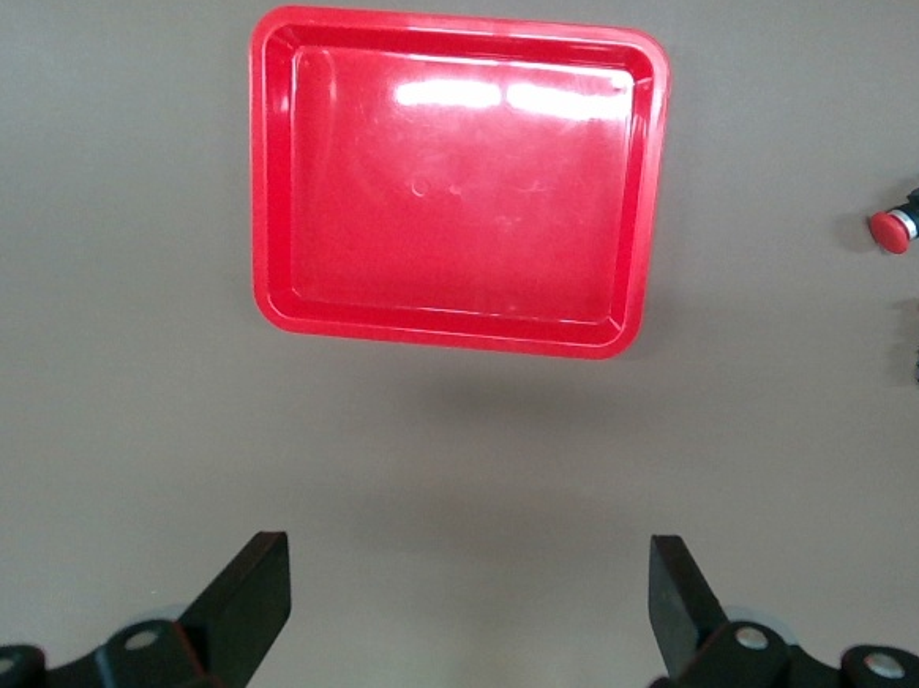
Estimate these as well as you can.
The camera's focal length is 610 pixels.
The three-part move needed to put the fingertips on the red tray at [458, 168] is 3.4 centimetres to the left, 15.6 centimetres up and 36.8 centimetres forward.
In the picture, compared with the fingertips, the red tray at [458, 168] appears higher.
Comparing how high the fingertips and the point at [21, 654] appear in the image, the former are higher.
